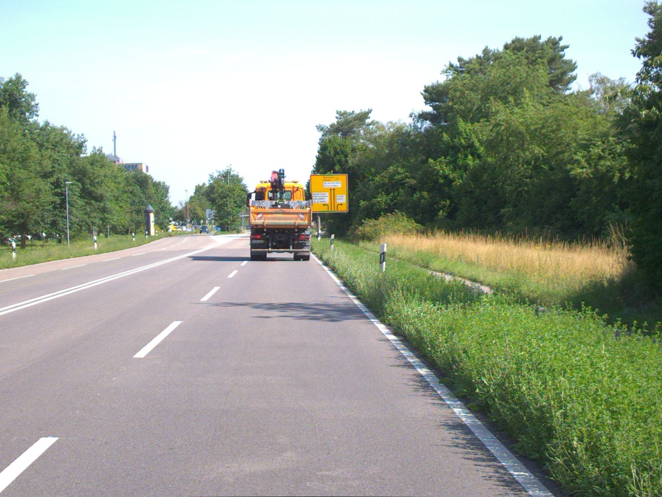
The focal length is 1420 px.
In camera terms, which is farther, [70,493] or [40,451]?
[40,451]

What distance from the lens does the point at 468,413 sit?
1149 centimetres

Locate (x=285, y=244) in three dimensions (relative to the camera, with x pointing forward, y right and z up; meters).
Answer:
(57.65, -1.85, 0.18)

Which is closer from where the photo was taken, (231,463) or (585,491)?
(585,491)

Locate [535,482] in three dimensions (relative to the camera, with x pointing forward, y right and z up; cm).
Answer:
(847, 121, -138)

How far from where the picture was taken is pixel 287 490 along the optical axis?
26.8ft

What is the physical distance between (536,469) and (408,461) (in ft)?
2.73

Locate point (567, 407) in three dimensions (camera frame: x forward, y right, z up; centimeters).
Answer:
(890, 148, -99)

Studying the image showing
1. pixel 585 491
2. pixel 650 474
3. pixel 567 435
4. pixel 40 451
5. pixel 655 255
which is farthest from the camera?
pixel 655 255

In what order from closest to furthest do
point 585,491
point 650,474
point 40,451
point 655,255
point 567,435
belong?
point 650,474 → point 585,491 → point 567,435 → point 40,451 → point 655,255

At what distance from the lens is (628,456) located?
710cm

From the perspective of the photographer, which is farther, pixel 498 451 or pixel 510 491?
pixel 498 451

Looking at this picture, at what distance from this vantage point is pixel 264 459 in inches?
370

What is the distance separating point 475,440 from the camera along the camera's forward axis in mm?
10111

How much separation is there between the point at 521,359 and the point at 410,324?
8.85 meters

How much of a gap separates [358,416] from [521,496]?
3.40 metres

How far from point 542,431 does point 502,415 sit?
1.76 meters

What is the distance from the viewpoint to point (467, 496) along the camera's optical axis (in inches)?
316

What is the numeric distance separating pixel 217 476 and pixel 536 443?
2.16m

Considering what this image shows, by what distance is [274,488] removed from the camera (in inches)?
322

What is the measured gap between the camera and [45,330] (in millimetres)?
19569

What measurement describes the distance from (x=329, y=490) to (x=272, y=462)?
98 cm

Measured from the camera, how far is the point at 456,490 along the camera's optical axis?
26.9 feet
